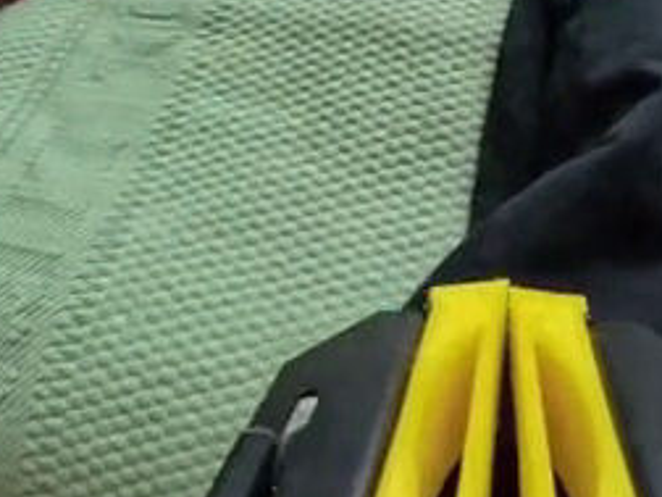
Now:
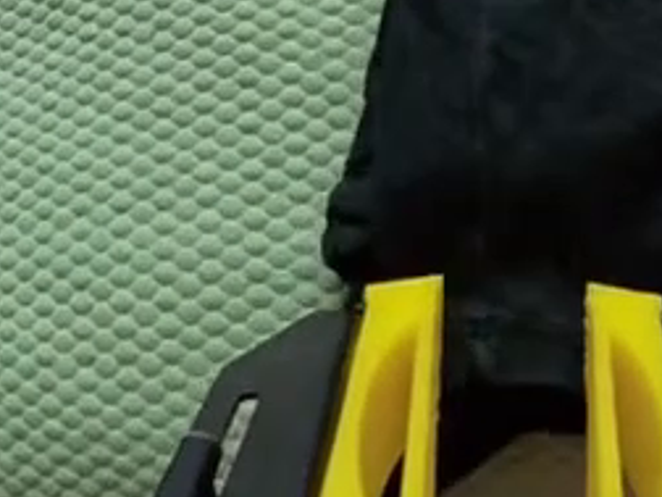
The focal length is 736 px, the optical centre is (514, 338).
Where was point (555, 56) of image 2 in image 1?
out of view
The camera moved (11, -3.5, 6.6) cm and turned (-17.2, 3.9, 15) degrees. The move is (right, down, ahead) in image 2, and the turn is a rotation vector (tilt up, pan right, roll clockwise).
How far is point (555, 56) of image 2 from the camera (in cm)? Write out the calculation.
Match in image 1: out of view, so can't triangulate
Depth by eye ≈ 19.3 cm
